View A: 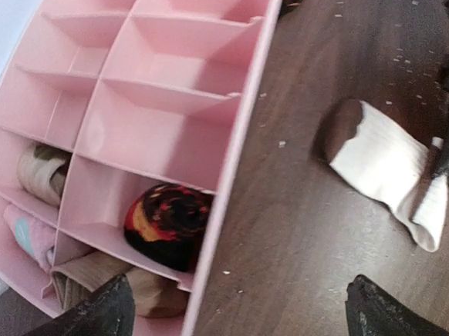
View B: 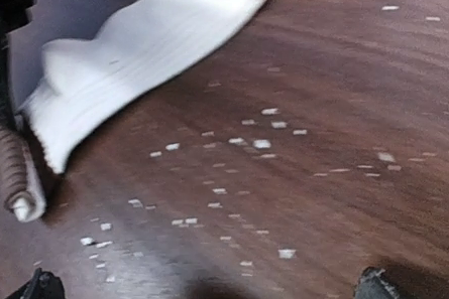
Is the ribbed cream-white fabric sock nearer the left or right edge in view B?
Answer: left
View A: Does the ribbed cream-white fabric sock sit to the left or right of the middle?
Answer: right
